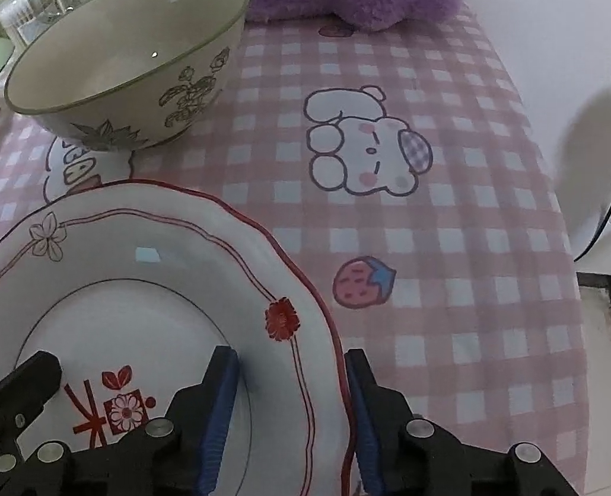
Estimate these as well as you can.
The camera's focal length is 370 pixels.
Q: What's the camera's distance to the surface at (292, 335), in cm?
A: about 10.8 cm
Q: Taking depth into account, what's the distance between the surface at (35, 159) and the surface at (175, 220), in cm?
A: about 15.0 cm
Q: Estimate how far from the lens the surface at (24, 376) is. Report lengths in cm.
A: about 9.7 cm
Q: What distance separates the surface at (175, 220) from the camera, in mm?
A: about 127 mm
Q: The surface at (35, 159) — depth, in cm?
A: about 18.6 cm
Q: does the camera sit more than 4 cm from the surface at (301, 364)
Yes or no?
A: yes
